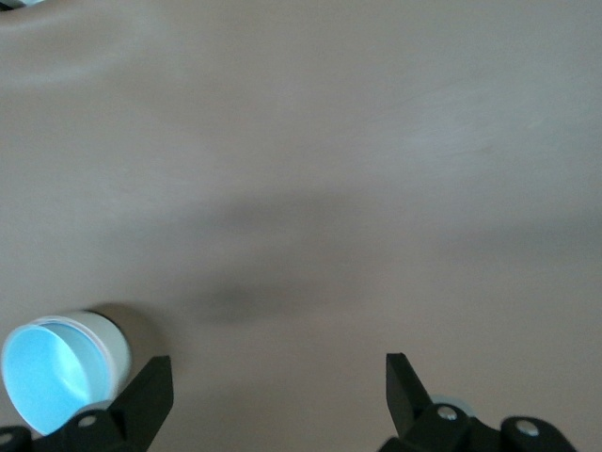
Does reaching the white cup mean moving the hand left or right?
left
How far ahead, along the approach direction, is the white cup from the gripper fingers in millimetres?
232
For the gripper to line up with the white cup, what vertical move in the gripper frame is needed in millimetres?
down by 119
